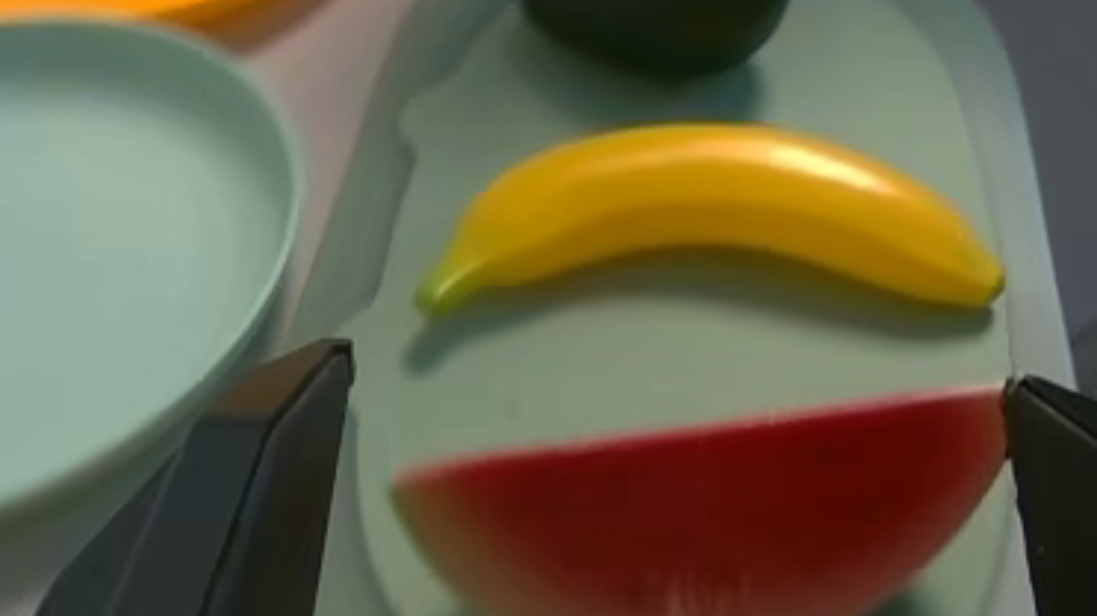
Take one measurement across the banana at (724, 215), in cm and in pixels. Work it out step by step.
Physical size ≈ 14.1 cm
Edge pixels: (463, 220), (955, 212)
Apparent size = √((955 - 463)² + (220 - 212)²) = 492 px
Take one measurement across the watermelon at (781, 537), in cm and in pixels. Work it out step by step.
Physical size ≈ 10.4 cm
Edge pixels: (453, 583), (970, 512)
Apparent size = √((970 - 453)² + (583 - 512)²) = 522 px
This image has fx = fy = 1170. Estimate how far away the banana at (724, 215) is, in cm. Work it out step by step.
Distance from the camera = focal length · physical size / apparent size = 1170 · 14.1 / 492 = 33.5 cm
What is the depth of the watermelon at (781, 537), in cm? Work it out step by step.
Distance from the camera = focal length · physical size / apparent size = 1170 · 10.4 / 522 = 23.3 cm
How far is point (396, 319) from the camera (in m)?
0.33
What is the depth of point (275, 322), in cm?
33.2
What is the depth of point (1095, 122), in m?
1.40
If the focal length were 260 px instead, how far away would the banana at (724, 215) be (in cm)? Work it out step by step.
Distance from the camera = focal length · physical size / apparent size = 260 · 14.1 / 492 = 7.5 cm
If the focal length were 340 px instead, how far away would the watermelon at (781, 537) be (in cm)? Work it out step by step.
Distance from the camera = focal length · physical size / apparent size = 340 · 10.4 / 522 = 6.8 cm
